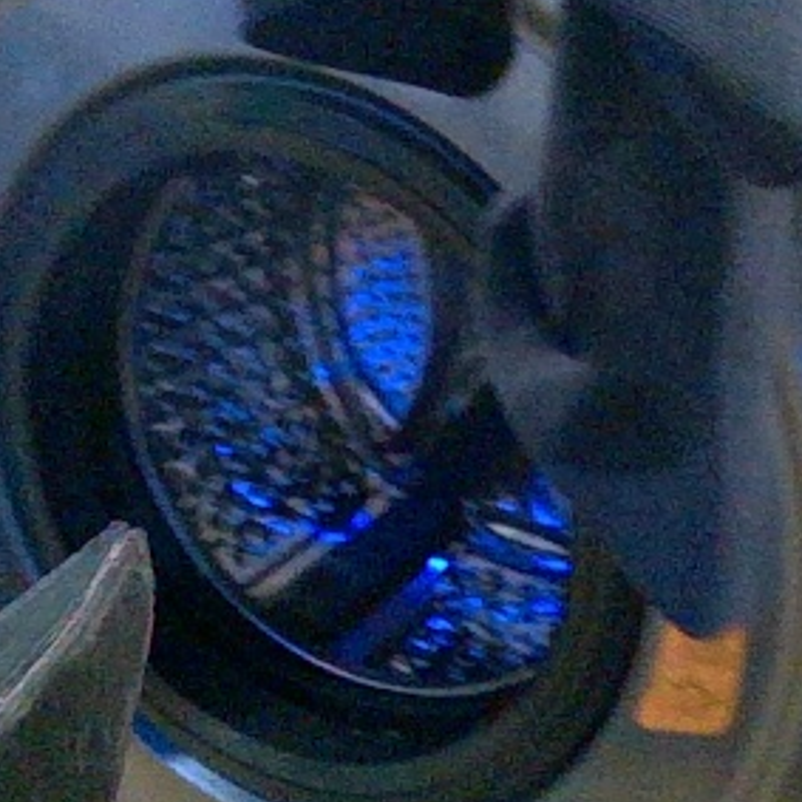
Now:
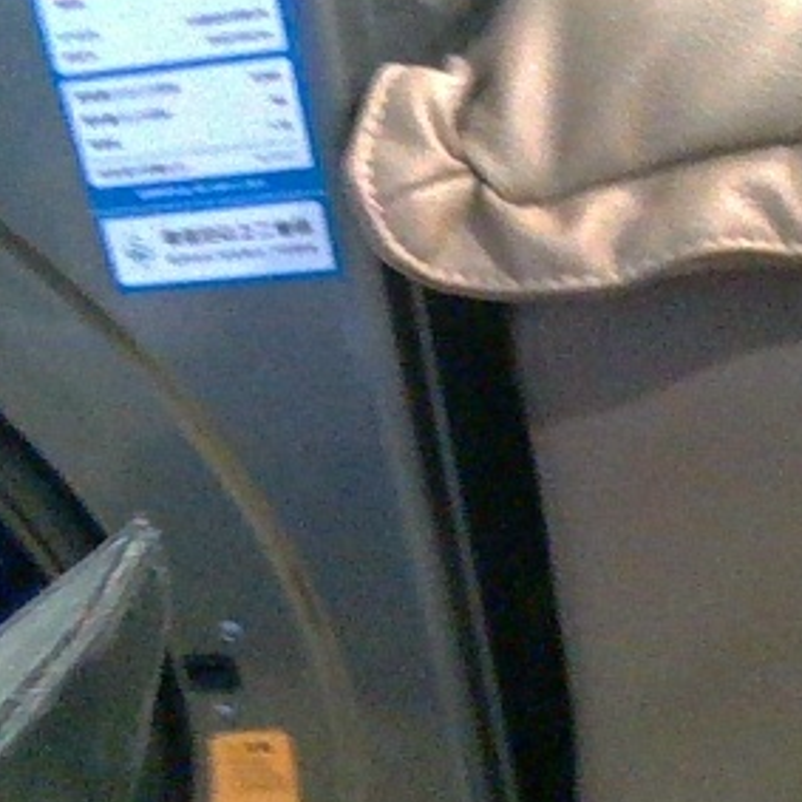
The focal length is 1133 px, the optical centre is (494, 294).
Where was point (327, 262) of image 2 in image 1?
out of view
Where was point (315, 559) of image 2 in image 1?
out of view
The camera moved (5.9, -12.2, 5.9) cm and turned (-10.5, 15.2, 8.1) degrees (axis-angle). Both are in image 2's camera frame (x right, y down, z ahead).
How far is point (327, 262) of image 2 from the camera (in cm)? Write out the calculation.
Match in image 1: out of view, so can't triangulate
Estimated depth ≈ 29.7 cm
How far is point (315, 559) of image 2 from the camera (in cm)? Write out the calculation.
Match in image 1: out of view, so can't triangulate
Estimated depth ≈ 34.7 cm
